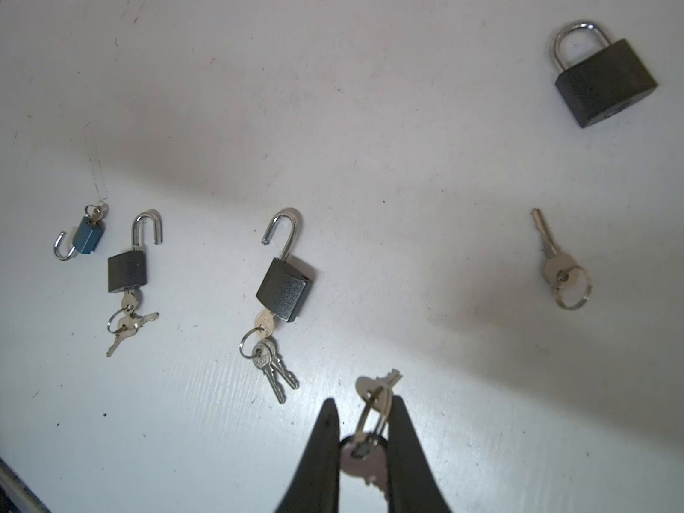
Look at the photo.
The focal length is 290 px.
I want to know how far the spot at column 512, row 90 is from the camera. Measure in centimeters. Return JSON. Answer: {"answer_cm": 15.5}
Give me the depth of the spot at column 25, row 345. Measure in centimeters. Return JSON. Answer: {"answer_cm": 31.8}
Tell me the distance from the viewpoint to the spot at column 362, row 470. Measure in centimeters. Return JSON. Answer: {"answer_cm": 7.2}
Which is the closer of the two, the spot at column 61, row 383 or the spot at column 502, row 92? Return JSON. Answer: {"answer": "spot at column 502, row 92"}
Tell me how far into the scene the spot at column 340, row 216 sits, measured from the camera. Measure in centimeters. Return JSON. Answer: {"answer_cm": 19.0}
